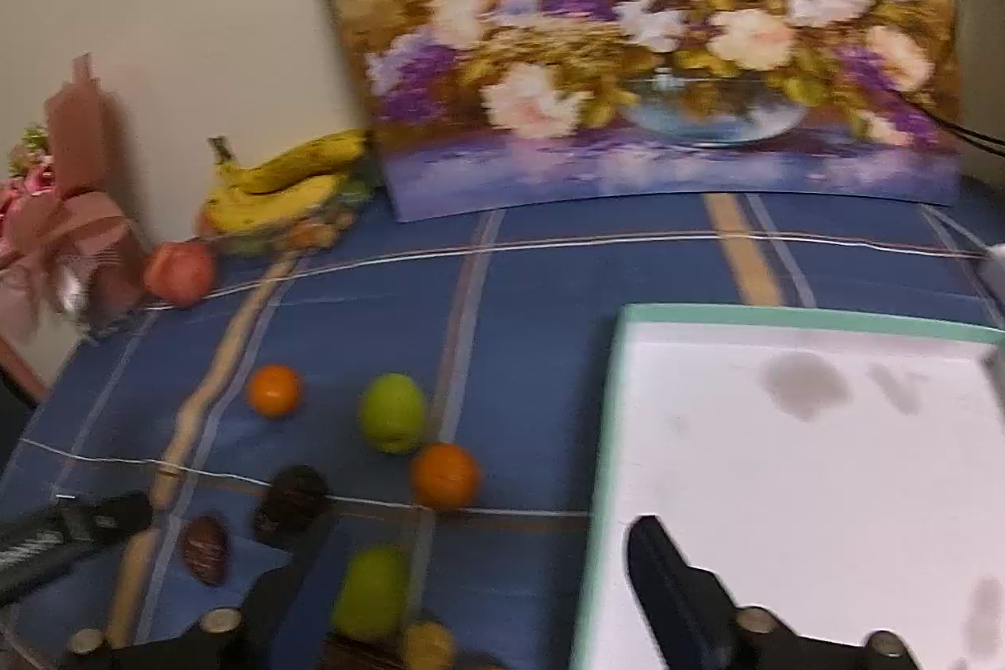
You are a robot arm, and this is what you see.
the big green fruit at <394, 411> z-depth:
27.6 cm
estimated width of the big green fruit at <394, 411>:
3.9 cm
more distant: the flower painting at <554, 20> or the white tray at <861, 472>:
The flower painting
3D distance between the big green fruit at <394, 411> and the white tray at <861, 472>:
26.4 cm
